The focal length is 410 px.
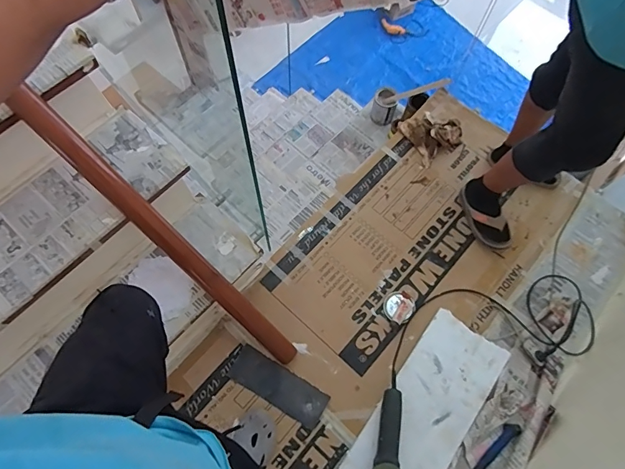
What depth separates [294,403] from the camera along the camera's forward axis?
125.1cm

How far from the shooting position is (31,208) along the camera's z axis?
103.6cm

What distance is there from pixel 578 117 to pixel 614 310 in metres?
0.734

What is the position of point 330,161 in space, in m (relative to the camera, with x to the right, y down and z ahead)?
(0.080, -0.325, 1.836)

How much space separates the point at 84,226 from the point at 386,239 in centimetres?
93.2

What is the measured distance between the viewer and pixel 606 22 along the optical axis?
2.616 ft

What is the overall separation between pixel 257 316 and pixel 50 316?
0.558 meters

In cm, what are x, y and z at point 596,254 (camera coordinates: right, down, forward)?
(99.3, 7.0, 144.7)

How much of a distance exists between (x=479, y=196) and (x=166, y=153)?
103.8 centimetres

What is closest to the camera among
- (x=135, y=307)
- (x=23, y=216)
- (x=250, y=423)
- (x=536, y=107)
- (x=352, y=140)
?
(x=135, y=307)

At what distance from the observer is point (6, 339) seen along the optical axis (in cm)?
107.0

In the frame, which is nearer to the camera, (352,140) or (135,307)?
(135,307)

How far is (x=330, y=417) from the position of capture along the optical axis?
1234mm

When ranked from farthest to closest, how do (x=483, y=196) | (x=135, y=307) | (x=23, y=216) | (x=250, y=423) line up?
(x=483, y=196) → (x=250, y=423) → (x=23, y=216) → (x=135, y=307)

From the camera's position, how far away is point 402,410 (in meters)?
1.208

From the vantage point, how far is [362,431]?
3.955ft

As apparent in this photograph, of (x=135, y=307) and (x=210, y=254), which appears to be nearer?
(x=135, y=307)

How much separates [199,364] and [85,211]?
0.570 m

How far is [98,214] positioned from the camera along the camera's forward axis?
1032 millimetres

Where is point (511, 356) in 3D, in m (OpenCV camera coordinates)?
(0.620, 0.378, 1.288)

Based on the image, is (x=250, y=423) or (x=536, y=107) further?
(x=536, y=107)

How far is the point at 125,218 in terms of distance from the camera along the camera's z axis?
1049 mm

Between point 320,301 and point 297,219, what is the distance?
0.468 meters
